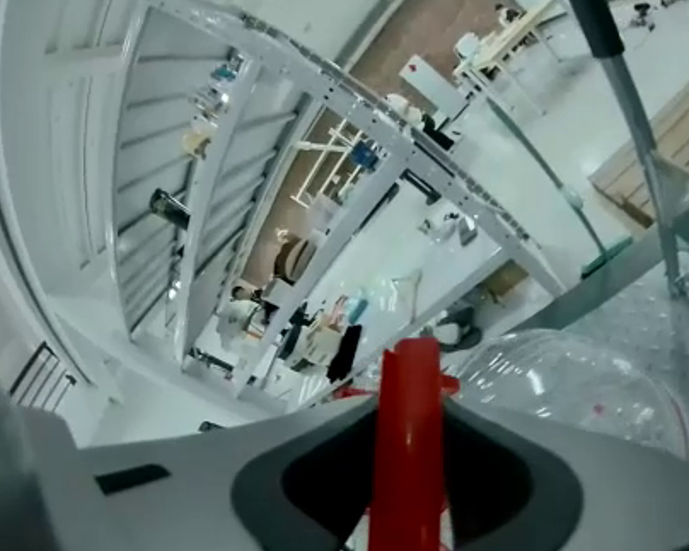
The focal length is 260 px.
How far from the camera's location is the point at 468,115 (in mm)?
3859

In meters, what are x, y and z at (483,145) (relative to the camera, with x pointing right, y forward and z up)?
(1.637, 2.641, 1.630)

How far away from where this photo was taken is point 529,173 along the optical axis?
1610 mm

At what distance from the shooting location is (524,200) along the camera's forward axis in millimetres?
1535

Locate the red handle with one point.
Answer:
(411, 480)

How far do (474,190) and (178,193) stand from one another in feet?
5.35

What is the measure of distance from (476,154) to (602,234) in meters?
2.29

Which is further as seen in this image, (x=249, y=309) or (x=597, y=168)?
(x=249, y=309)

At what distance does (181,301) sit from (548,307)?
4.898ft

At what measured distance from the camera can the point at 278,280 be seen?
1.05m

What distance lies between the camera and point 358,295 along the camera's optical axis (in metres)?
1.62

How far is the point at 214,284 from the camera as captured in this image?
5.337 feet

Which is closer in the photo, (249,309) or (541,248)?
(541,248)

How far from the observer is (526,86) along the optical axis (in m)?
2.33

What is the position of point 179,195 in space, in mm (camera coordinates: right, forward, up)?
(-992, 1445, 461)

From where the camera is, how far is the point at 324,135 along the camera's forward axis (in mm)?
5560

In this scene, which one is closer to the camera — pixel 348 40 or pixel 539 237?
pixel 539 237

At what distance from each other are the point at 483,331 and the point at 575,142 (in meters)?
1.56
